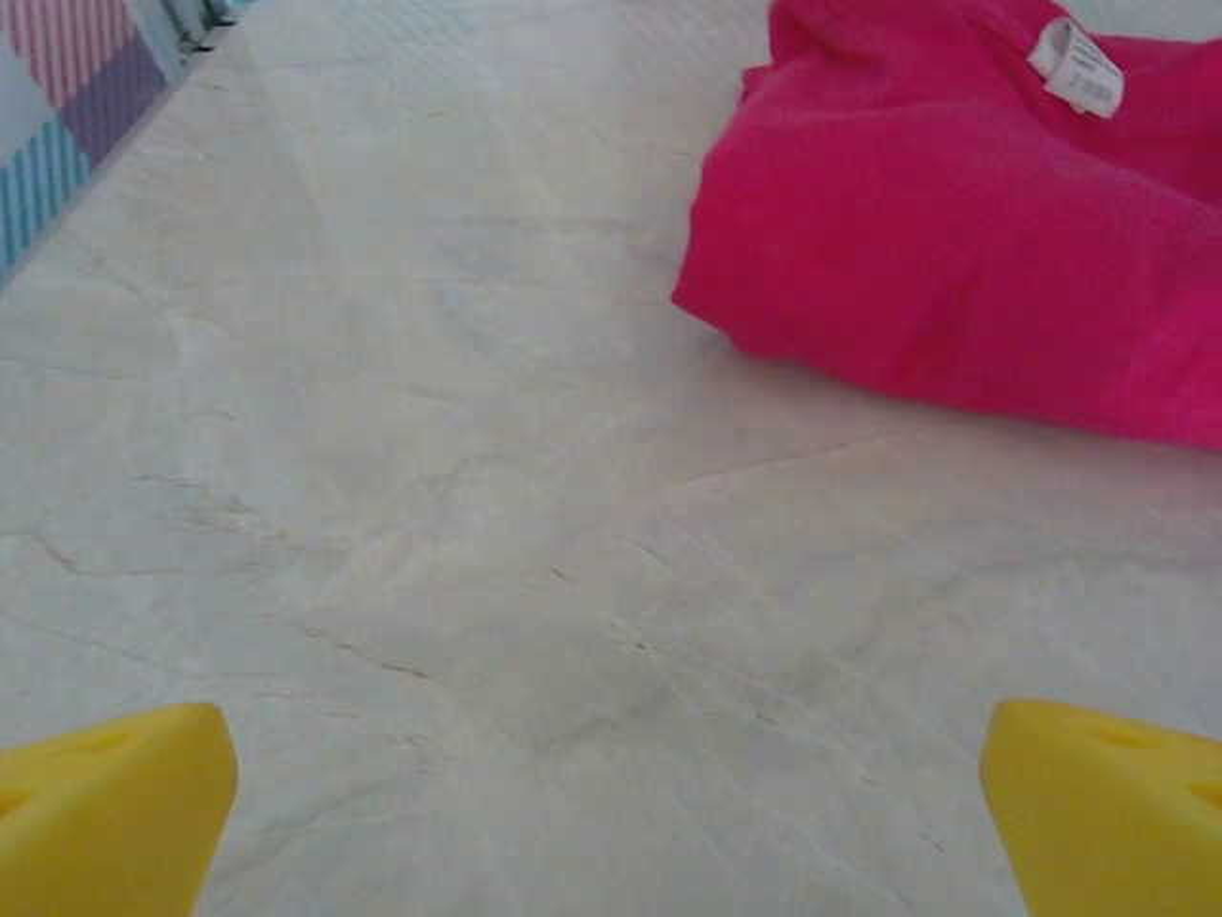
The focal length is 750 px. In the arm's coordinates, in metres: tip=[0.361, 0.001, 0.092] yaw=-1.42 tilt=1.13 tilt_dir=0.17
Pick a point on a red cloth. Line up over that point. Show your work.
Red cloth: pixel (919, 228)
Going straight down, the gripper lands at: (621, 861)
Offset right in the image ≈ 0.078 m
Offset up in the image ≈ 0.129 m
Image right, in the arm's axes = (cos(yaw), sin(yaw)) = (cos(-1.42), sin(-1.42)) = (0.150, -0.989)
Image up, in the arm's axes = (-sin(yaw), cos(yaw)) = (0.989, 0.150)
Move = offset right × image right + offset up × image up = 0.078 × (0.150, -0.989) + 0.129 × (0.989, 0.150) = (0.139, -0.058) m
Target = tip + move = (0.361, 0.001) + (0.139, -0.058) = (0.500, -0.057) m
Length of the move = √(0.139² + (-0.058)²) = 0.151 m
Already lined up (within 0.02 m)? 0.151 ≥ 0.02, so no
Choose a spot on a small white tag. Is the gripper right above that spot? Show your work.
Small white tag: pixel (1083, 77)
Going straight down, the gripper lands at: (621, 861)
Offset right in the image ≈ 0.141 m
Offset up in the image ≈ 0.192 m
Image right, in the arm's axes = (cos(yaw), sin(yaw)) = (cos(-1.42), sin(-1.42)) = (0.150, -0.989)
Image up, in the arm's axes = (-sin(yaw), cos(yaw)) = (0.989, 0.150)
Move = offset right × image right + offset up × image up = 0.141 × (0.150, -0.989) + 0.192 × (0.989, 0.150) = (0.211, -0.111) m
Target = tip + move = (0.361, 0.001) + (0.211, -0.111) = (0.572, -0.110) m
Length of the move = √(0.211² + (-0.111)²) = 0.238 m
Lined up (within 0.02 m)? 0.238 ≥ 0.02, so no
